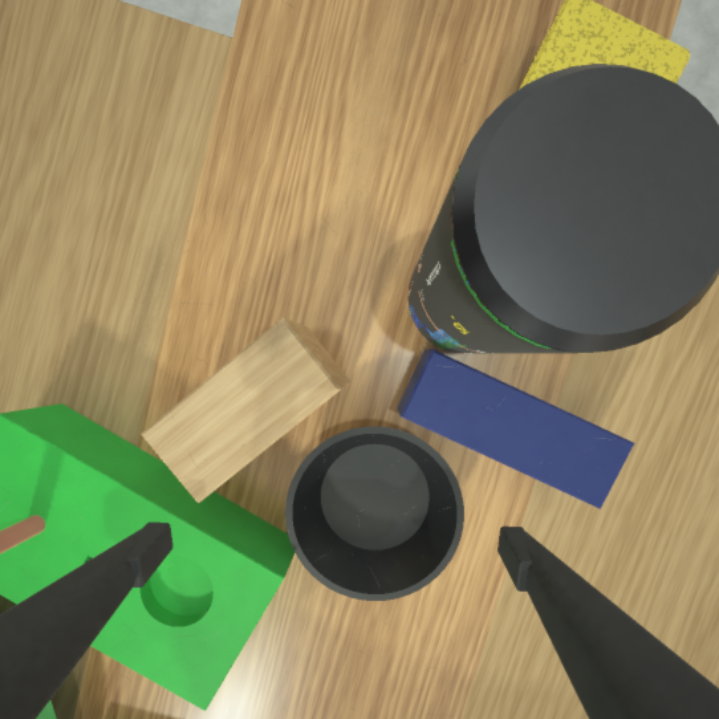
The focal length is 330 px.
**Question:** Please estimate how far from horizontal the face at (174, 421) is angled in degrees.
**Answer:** 1

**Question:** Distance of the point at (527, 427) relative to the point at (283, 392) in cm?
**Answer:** 12.2

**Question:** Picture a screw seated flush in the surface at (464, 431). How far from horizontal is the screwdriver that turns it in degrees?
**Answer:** 90

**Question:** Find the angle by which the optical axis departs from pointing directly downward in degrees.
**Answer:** 3

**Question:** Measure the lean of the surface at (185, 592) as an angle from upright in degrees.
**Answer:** 90

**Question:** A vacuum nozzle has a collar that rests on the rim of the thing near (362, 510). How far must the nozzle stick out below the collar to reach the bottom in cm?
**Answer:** 2.2

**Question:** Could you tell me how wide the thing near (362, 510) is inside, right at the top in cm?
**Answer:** 8.8

